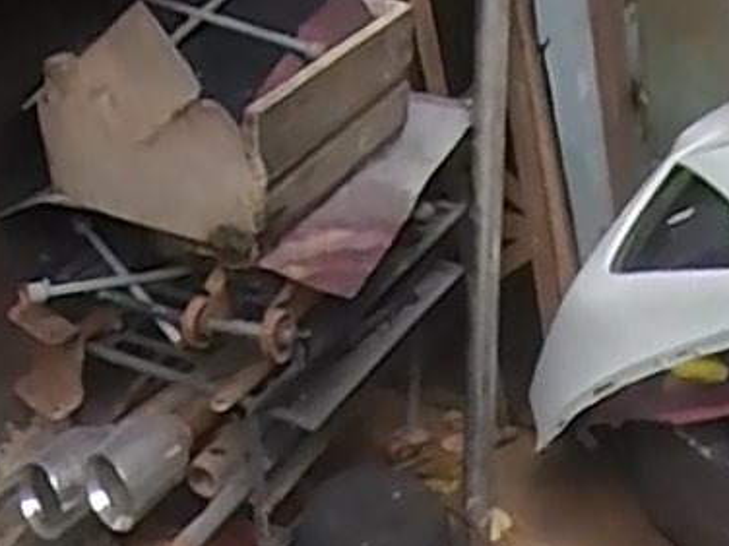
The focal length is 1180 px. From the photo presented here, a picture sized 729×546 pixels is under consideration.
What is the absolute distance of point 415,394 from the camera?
7.185 ft

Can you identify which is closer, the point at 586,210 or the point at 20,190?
the point at 20,190

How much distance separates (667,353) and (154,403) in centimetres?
76.4

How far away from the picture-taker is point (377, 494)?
1.694m

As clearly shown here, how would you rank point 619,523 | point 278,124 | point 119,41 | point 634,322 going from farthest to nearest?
1. point 619,523
2. point 634,322
3. point 278,124
4. point 119,41

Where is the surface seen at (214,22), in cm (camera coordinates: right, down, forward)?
(-19.6, -32.7, 153.9)

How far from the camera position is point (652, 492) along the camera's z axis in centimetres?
185.5

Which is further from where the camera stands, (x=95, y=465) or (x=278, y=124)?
(x=95, y=465)

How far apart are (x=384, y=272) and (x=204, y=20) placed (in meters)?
0.401

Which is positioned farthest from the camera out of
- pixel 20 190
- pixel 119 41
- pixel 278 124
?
pixel 20 190

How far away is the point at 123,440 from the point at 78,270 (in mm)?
244

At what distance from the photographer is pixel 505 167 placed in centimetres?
177.1

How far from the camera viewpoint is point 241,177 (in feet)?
4.558

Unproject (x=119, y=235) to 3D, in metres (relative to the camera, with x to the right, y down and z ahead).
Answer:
(-0.332, -0.051, 1.594)

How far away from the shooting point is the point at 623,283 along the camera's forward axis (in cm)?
175.2

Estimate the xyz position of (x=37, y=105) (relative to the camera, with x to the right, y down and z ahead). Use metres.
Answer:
(-0.396, -0.203, 1.427)

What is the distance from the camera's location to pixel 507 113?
5.598 ft

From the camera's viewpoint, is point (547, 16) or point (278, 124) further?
point (547, 16)

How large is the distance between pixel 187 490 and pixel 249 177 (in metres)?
0.551

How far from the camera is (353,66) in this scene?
1.484m

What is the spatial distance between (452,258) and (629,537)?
0.556 meters

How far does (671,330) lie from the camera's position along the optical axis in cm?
165.4

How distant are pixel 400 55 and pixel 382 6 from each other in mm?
67
